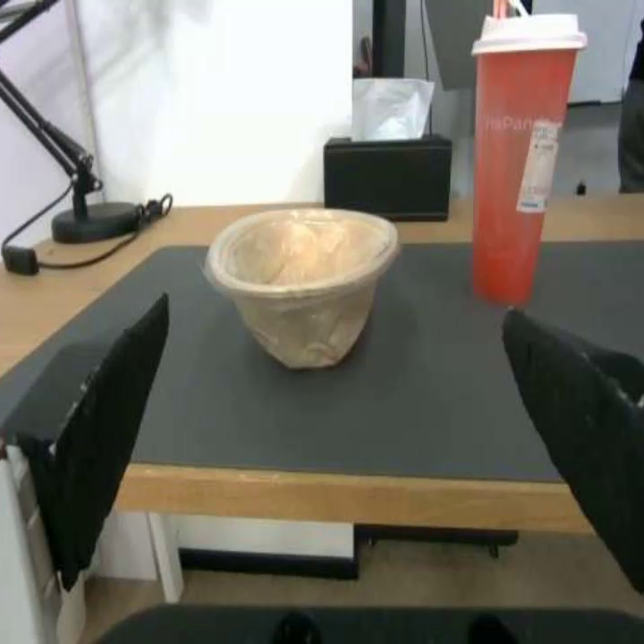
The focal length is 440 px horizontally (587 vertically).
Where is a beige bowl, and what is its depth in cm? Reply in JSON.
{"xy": [315, 314], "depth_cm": 28.9}
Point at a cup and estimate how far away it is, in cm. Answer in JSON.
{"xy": [526, 55], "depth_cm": 34.5}
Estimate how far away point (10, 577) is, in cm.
6.0
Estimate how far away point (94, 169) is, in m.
0.891
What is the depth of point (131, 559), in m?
1.169
